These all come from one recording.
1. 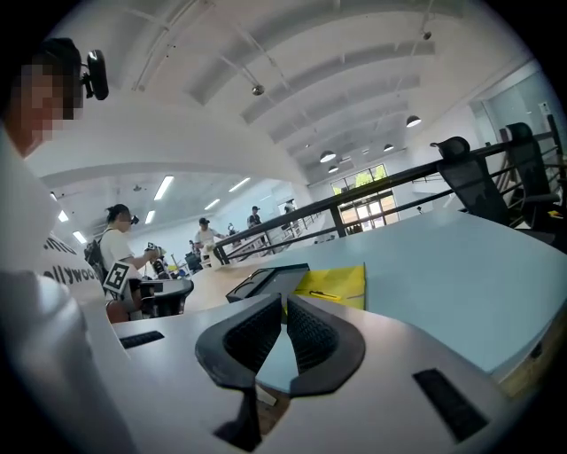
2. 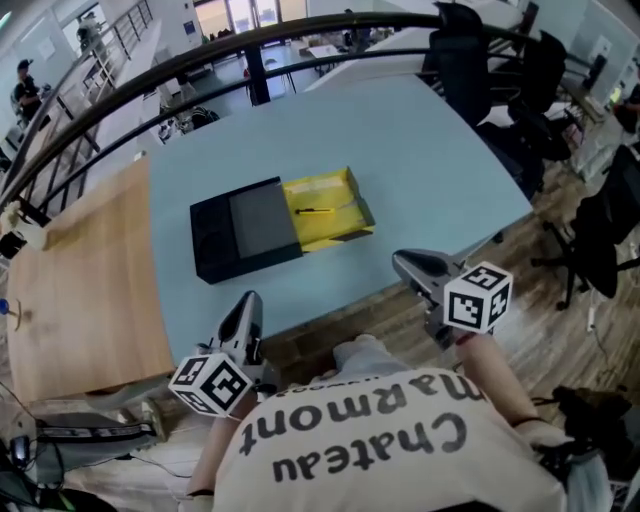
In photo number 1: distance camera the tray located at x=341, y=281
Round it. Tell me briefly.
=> 0.4 metres, roughly.
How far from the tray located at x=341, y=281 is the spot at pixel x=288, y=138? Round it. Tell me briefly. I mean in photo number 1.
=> Just about 5.1 metres.
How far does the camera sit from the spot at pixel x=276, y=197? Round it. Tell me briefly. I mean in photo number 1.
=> Maybe 5.8 metres.
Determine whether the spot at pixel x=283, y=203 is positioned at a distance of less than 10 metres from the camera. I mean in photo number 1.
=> Yes
